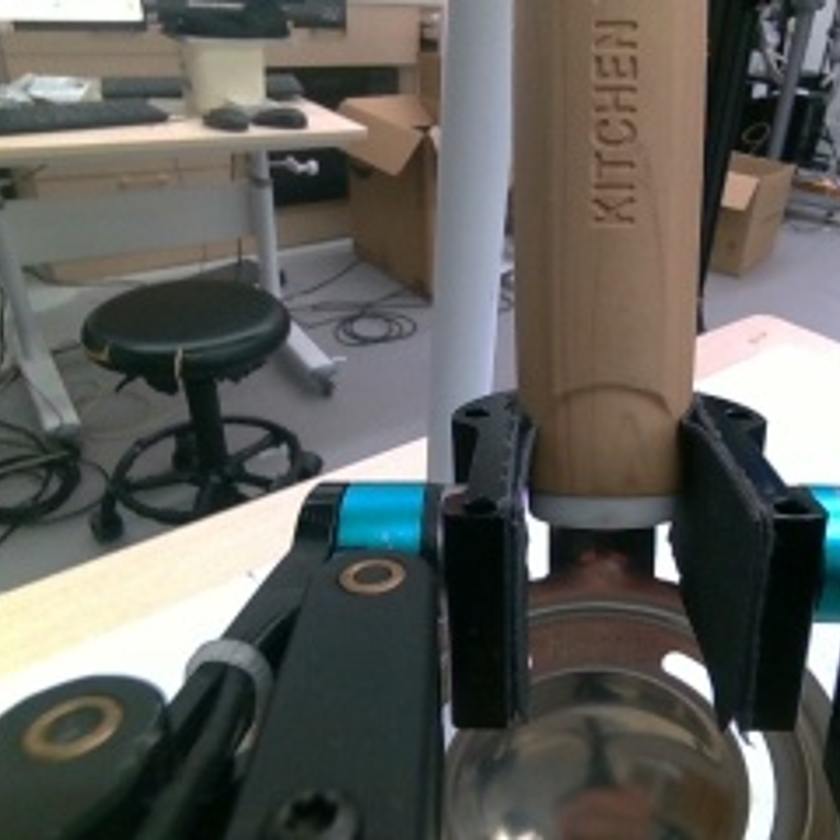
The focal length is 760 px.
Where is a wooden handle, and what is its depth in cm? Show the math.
Pixel: (603, 225)
Opposite edges: (516, 264), (698, 264)
Size in the image = 698 − 516 = 182 px
Actual size ≈ 2.3 cm
Distance from the camera = focal length × actual size / size in the image = 760 × 2.3 / 182 = 9.6 cm
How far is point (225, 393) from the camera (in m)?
1.81
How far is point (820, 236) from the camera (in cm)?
350.0
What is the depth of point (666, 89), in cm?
9.0
